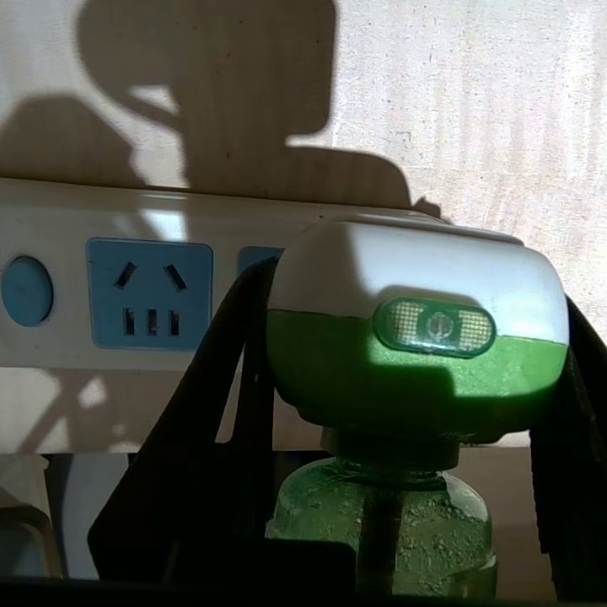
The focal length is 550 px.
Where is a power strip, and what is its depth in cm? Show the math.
Position in the image: (48, 275)
Edge pixels: (153, 369), (159, 190)
Span in pixels = √((159 − 153)² + (369 − 190)²) = 179 px
Actual span ≈ 5.6 cm
Distance = focal length × actual span / span in pixels = 550 × 5.6 / 179 = 17.2 cm
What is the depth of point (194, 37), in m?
0.16
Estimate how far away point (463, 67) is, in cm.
17.8
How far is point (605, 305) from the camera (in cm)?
22.0
